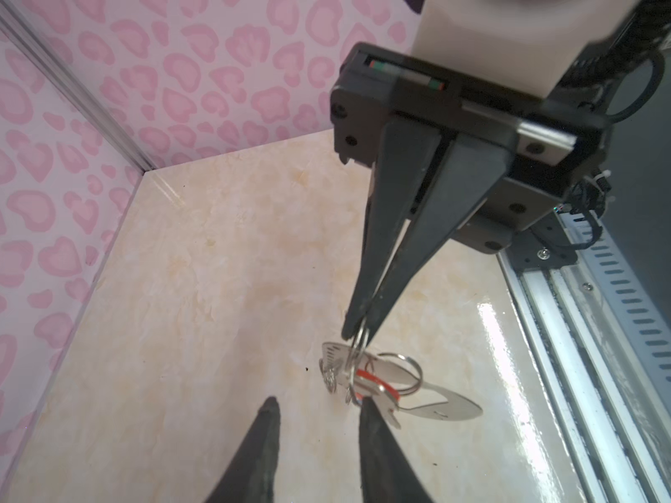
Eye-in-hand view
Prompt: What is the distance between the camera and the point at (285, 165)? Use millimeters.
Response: 581

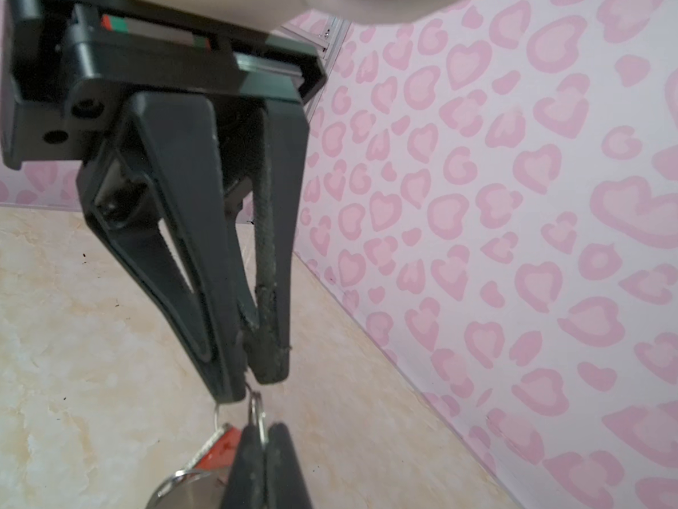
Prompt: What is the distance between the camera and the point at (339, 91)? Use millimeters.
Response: 836

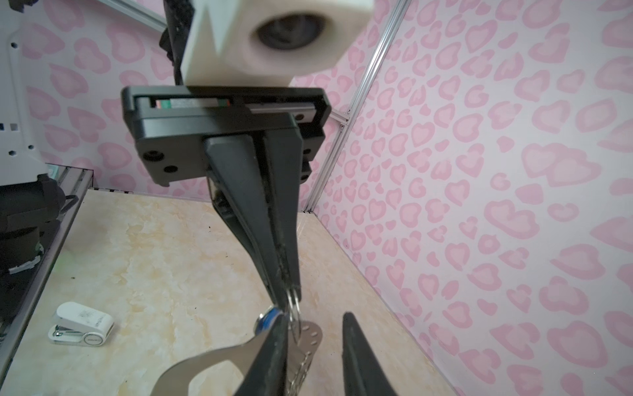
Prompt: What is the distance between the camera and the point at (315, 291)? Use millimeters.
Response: 583

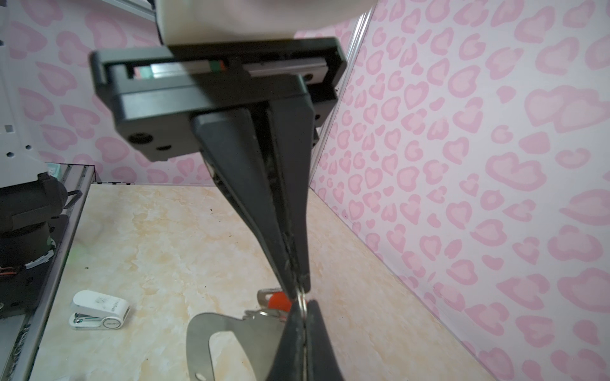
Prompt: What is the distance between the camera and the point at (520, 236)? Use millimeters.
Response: 454

